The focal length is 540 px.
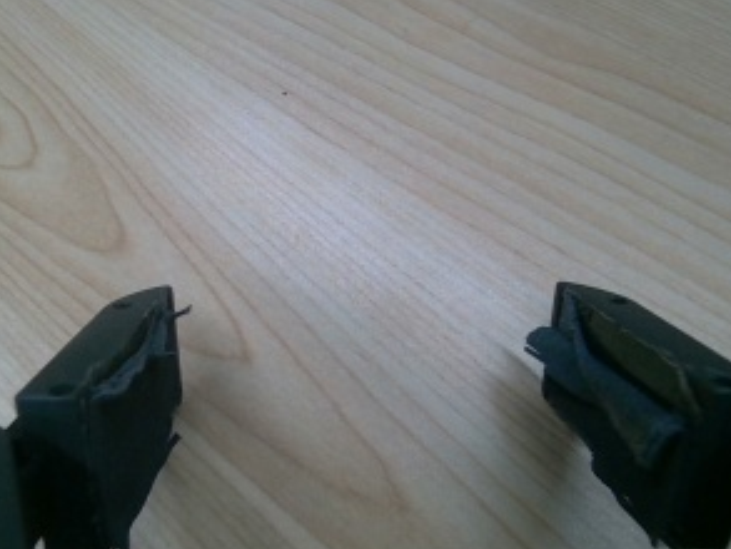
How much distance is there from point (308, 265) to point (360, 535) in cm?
5.6

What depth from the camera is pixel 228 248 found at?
121mm

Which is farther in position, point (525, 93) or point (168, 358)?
point (525, 93)

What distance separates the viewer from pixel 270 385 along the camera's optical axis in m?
0.11

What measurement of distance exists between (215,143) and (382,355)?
7.0 cm

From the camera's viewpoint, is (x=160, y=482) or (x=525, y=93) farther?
(x=525, y=93)

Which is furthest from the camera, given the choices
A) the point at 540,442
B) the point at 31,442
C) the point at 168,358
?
the point at 540,442

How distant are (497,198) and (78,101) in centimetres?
11.3

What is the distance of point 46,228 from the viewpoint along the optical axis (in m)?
0.12

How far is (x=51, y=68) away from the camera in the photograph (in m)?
0.15

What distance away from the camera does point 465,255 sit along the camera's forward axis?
0.12 meters

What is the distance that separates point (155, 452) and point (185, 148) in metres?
0.08

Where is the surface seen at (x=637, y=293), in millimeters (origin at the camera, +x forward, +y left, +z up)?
(124, -59, -4)

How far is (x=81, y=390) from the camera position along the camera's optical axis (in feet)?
0.19

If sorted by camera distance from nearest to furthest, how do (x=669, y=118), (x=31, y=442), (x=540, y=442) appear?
(x=31, y=442) → (x=540, y=442) → (x=669, y=118)

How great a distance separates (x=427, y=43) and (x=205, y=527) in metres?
0.14

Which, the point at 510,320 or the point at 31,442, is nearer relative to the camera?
the point at 31,442

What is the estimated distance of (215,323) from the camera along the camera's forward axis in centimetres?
11.1

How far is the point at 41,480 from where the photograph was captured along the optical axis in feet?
0.19

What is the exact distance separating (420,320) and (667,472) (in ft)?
0.18

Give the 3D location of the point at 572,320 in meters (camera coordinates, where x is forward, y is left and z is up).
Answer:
(0.088, -0.032, -0.007)

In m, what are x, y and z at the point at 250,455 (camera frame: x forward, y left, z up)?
(0.097, 0.021, -0.033)

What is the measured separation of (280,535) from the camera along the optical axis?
0.298 ft
